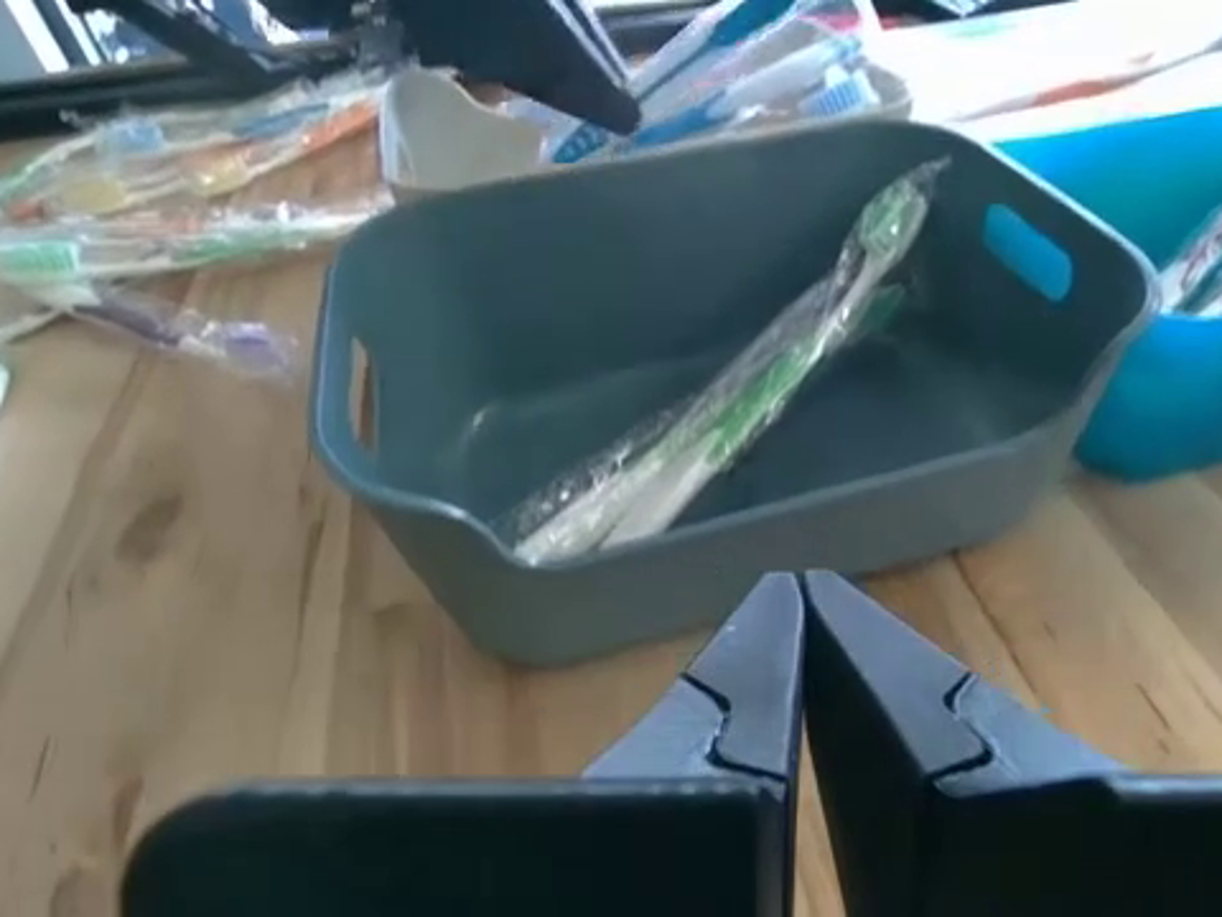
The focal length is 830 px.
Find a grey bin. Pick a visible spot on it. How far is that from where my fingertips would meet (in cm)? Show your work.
Where the fingertips would meet: at (812, 598), depth ≈ 10.9 cm
Grey bin: at (548, 296), depth ≈ 29.0 cm
Ahead = object depth - fingertip depth = 29.0 - 10.9 = 18.1 cm
Right of the fingertips ≈ -7.5 cm
Down from the fingertips ≈ -7.5 cm
Straight-line distance = sqrt(ahead^2 + right^2 + down^2) = sqrt(18.1^2 + (-7.5)^2 + (-7.5)^2) = 21.0 cm
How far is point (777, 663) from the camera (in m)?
0.076
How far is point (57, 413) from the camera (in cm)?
31.8
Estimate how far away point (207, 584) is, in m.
0.248
